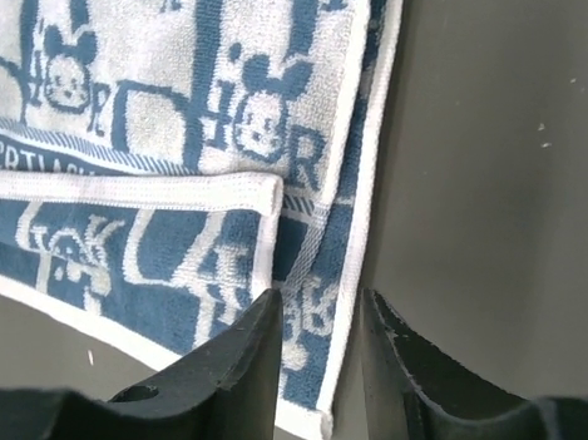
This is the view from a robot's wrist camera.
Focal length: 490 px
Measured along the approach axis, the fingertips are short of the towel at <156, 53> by 10.1 cm.
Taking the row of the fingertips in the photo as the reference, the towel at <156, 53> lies above it.
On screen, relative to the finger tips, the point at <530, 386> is lower.
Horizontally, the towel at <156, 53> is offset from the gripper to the left.
